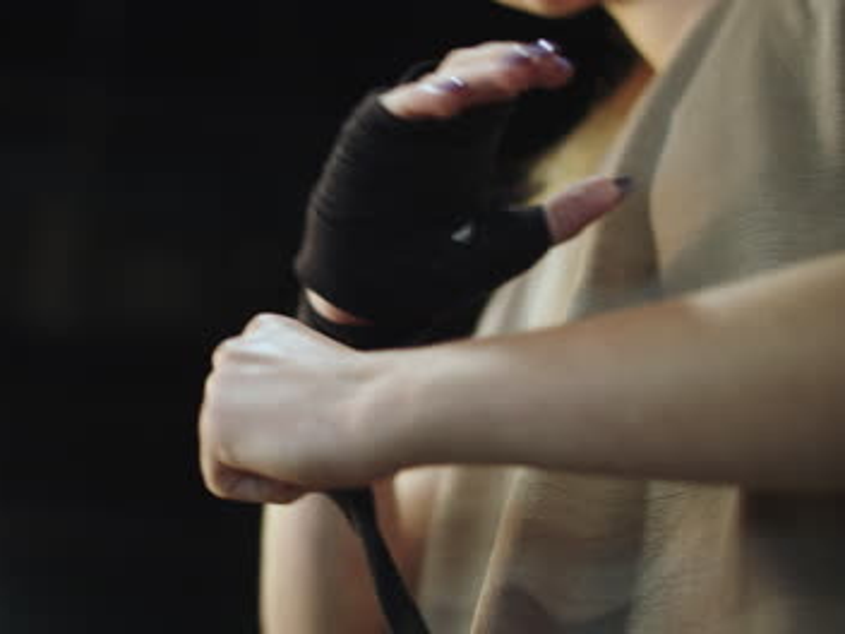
- Not the length, the width: how wide is the black hand wrap near (x=414, y=219)?
- 9.5 centimetres
- Estimate the distance from the camera to the black hand wrap near (x=414, y=219).
- 83.5 centimetres
